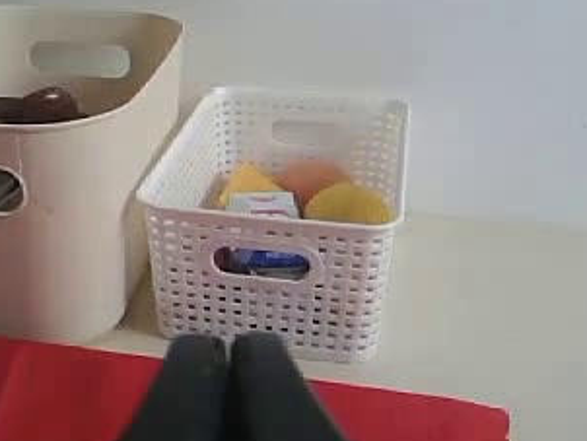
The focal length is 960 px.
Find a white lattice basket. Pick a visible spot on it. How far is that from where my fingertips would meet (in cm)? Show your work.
Where the fingertips would meet: at (234, 406), depth ≈ 12.0 cm
White lattice basket: at (327, 311), depth ≈ 52.6 cm
Forward = object depth - fingertip depth = 52.6 - 12.0 = 40.6 cm
Right of the fingertips ≈ 5.7 cm
Down from the fingertips ≈ 6.2 cm
Total distance = √(forward² + right² + down²) = √(40.6² + 5.7² + 6.2²) = 41.5 cm
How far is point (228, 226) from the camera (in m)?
0.513
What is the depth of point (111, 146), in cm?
50.6
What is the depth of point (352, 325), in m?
0.528
